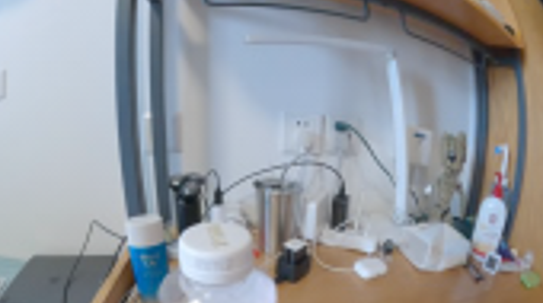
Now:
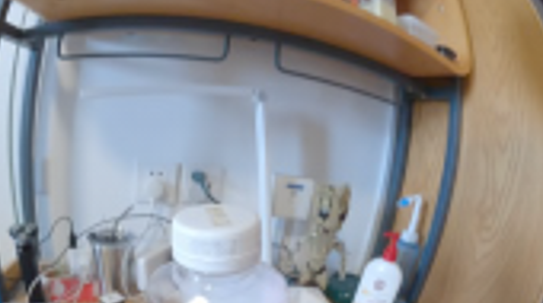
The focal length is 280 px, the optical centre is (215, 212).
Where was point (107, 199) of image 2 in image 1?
[251, 152]
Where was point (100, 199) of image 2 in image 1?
[244, 152]
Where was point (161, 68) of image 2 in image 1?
[294, 25]
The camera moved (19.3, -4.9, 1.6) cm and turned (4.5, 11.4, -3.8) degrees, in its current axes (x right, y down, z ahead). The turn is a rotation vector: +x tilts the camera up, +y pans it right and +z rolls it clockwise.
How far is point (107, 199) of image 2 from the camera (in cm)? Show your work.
In image 1: (251, 152)
Lens distortion: too large to triangulate
Depth by eye ≈ 55.1 cm
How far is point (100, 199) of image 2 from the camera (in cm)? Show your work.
In image 1: (244, 152)
Lens distortion: too large to triangulate
Depth by eye ≈ 54.9 cm
